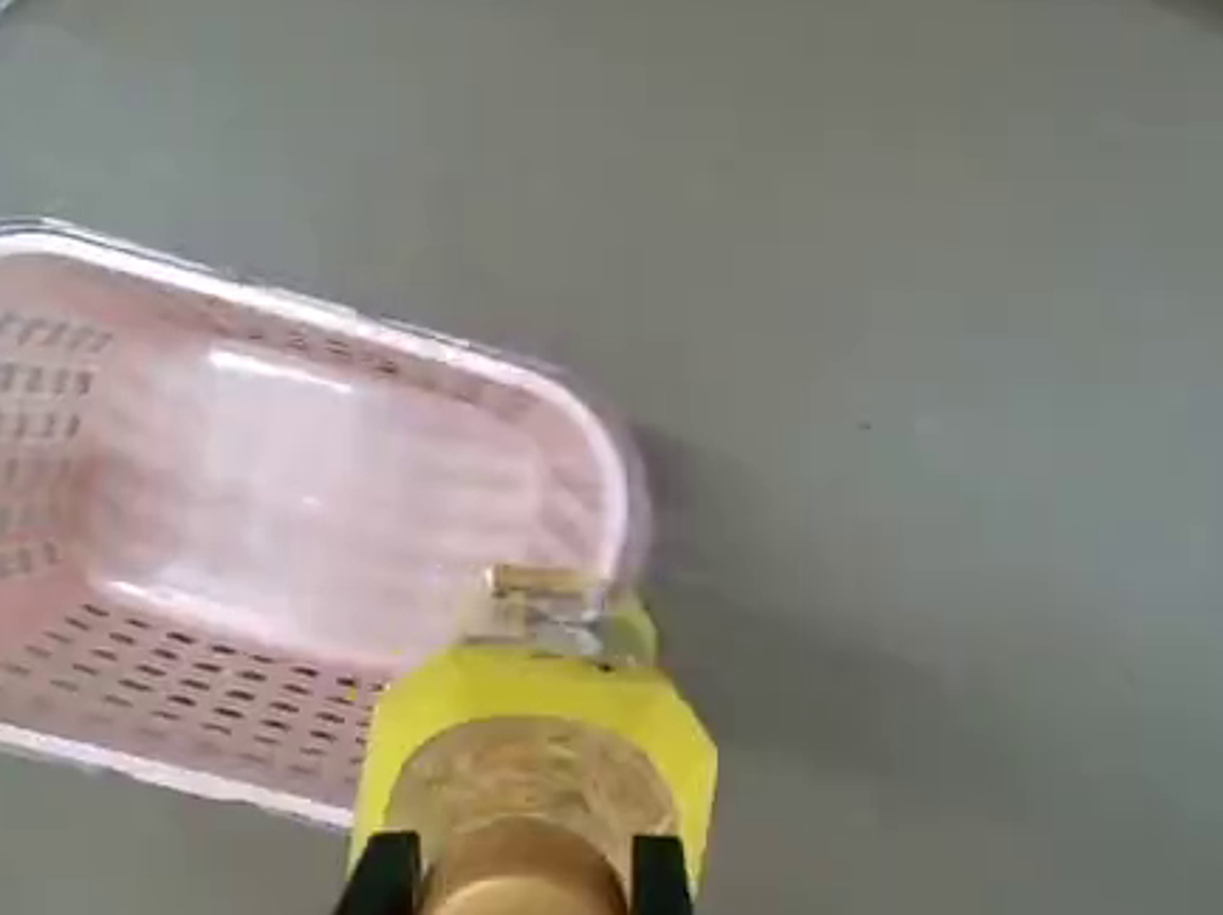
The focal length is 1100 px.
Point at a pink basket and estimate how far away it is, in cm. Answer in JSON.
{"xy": [159, 506], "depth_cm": 57.5}
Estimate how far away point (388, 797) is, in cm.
17.2
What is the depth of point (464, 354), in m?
0.416
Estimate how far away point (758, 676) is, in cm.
62.0
